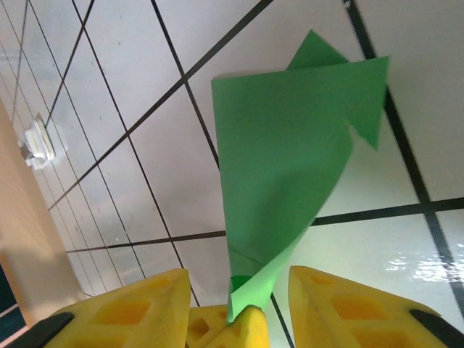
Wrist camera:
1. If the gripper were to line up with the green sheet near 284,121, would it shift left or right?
Right
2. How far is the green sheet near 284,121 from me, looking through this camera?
13.3 cm
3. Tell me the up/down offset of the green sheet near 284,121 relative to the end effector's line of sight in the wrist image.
Up: 3.6 cm
